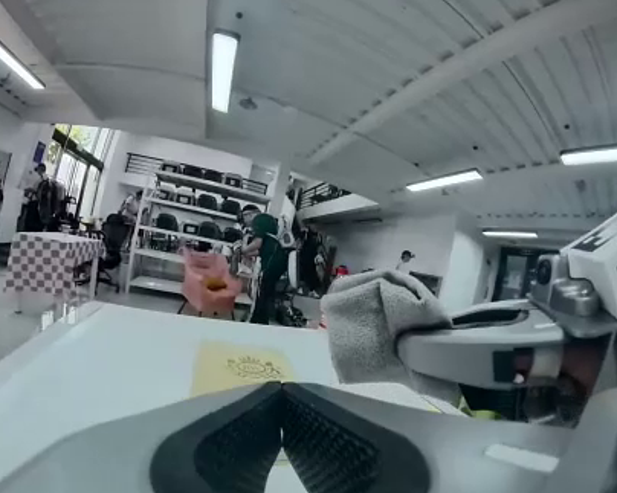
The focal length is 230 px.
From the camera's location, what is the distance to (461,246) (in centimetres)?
516.6

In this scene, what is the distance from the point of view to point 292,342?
2.051 feet

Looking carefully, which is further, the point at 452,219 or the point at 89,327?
the point at 452,219

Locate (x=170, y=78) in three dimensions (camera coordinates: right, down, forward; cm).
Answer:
(-167.5, -220.1, 231.7)

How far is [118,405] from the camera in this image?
0.20m

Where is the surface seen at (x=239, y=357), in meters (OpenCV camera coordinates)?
(-0.117, 0.190, 0.354)

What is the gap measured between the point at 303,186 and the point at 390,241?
3057 millimetres

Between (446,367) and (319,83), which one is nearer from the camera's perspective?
(446,367)

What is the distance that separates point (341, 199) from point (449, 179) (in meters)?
3.56

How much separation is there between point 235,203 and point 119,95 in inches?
101.46

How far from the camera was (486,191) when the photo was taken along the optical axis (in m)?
3.83

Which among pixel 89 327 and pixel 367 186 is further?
pixel 367 186

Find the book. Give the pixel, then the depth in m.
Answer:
(239, 370), 0.317 m

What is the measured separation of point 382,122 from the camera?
273.4cm

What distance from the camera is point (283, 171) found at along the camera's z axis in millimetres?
4333

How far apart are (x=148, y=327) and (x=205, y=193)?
4.00 meters

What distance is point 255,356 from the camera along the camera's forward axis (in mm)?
373

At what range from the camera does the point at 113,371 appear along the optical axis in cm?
25.8
